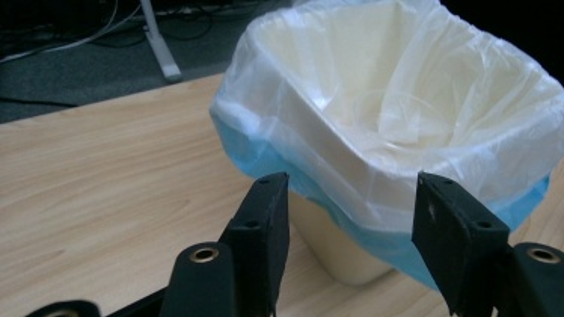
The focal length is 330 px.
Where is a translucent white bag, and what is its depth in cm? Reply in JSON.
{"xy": [374, 94], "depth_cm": 30.6}
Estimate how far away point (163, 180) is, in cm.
30.3
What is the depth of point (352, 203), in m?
0.158
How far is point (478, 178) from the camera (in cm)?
15.2
